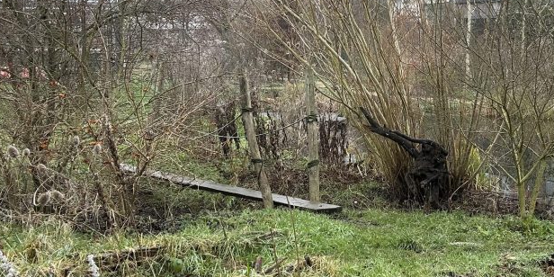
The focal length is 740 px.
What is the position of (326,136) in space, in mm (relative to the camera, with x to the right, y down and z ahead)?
(856, -38, 12460)

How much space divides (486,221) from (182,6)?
474 cm

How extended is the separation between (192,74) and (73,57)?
9.99 feet

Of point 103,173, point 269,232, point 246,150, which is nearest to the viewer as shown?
point 269,232

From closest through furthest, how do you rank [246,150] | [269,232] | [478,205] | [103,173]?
[269,232] < [103,173] < [478,205] < [246,150]

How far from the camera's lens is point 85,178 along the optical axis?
26.4 ft

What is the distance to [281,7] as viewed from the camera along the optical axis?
10454 mm

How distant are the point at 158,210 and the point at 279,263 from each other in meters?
4.27

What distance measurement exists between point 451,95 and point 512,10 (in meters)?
1.59

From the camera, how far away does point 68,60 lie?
878cm

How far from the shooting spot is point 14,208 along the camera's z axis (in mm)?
8237

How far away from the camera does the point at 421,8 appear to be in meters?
10.1

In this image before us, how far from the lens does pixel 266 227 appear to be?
736cm

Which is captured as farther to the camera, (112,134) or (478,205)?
(478,205)

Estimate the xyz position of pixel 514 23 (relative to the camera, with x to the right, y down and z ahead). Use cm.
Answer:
(295, -142, 891)

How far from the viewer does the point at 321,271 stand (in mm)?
5695

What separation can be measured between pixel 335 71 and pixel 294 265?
4765 millimetres

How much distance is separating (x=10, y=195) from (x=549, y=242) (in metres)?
5.84

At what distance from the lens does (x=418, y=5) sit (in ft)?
33.9

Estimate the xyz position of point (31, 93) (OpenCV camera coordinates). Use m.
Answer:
(-2.67, -0.50, 8.40)

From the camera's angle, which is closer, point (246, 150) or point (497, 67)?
point (497, 67)

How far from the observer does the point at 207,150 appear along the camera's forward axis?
10.7 meters
